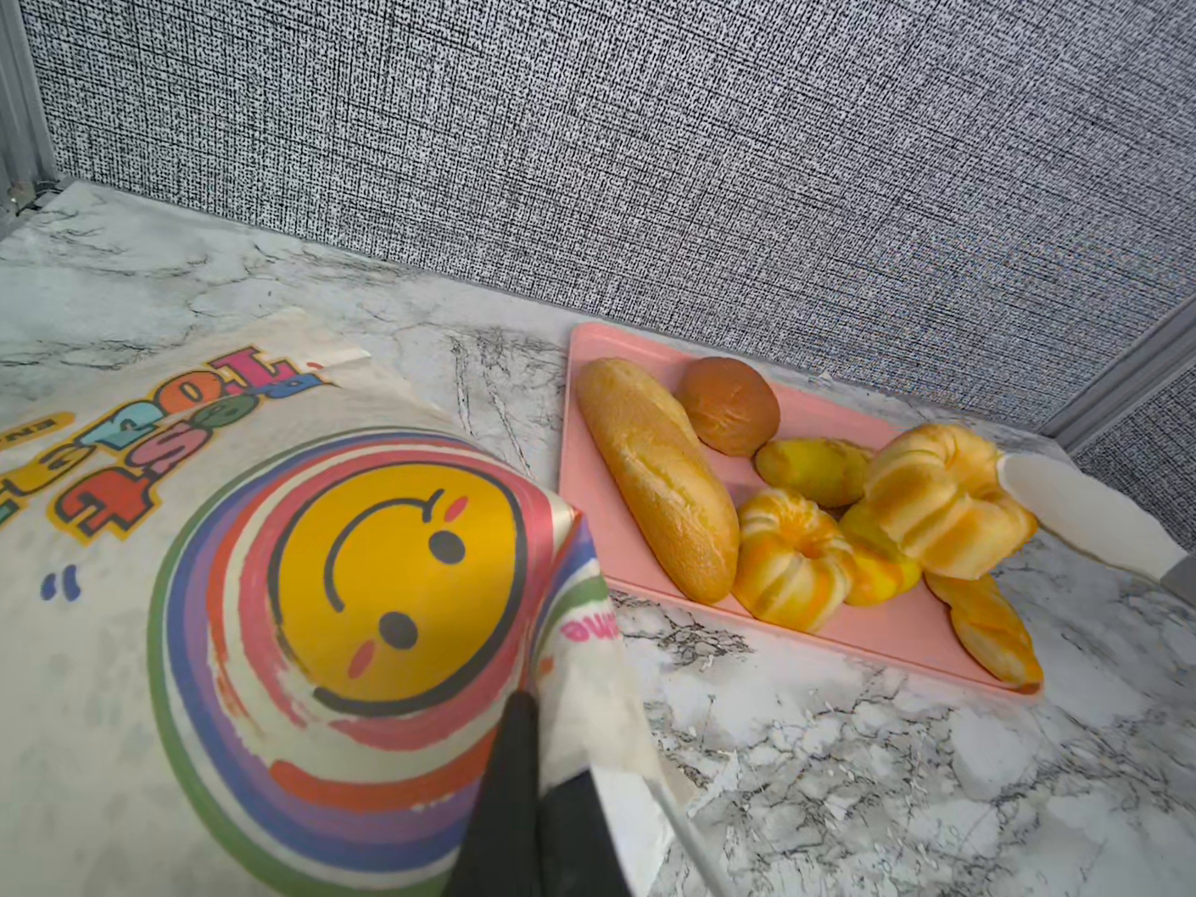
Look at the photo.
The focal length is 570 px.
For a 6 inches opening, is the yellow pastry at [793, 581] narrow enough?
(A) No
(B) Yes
(B)
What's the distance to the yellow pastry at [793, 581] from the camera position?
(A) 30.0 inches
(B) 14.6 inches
(B)
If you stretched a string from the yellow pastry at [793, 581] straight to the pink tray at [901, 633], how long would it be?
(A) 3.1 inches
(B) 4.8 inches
(B)
